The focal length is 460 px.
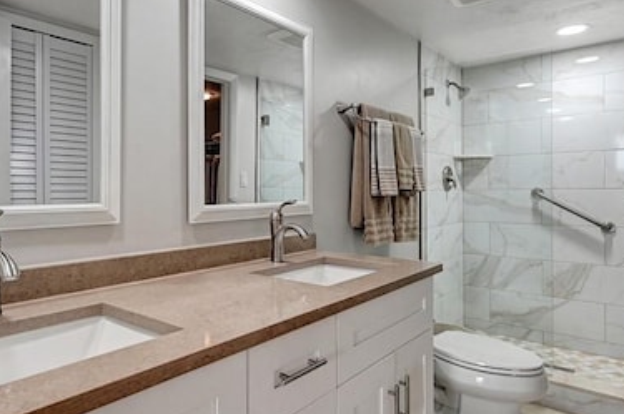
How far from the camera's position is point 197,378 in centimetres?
78

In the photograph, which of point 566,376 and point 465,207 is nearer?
point 566,376

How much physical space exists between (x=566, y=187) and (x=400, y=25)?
1629 mm

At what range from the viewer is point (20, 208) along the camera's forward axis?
1.05 m

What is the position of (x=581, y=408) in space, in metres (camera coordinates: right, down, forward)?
(1.39, 1.04, 2.55)

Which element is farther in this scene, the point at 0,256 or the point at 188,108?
the point at 188,108

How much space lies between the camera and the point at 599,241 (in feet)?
10.4

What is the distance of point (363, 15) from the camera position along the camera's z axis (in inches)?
93.6

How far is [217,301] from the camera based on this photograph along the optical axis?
3.64 feet

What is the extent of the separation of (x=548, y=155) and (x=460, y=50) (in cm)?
95

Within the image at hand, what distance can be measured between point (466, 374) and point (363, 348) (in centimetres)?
94

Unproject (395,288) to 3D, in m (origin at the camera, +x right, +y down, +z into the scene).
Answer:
(0.25, 0.25, 1.44)

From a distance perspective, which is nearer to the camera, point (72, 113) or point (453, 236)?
point (72, 113)

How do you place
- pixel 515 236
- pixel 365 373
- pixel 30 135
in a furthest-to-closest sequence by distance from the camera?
pixel 515 236
pixel 365 373
pixel 30 135

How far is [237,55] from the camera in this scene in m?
1.63

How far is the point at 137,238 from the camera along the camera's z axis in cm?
131

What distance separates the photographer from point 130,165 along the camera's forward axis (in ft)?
4.23

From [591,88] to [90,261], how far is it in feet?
10.7

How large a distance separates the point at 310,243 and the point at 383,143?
64cm

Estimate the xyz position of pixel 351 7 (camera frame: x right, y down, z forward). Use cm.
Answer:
(19, -101, 229)

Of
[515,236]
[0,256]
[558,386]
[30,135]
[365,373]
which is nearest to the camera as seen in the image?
[0,256]

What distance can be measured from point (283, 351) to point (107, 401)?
42 centimetres

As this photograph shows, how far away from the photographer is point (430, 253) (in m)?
3.09
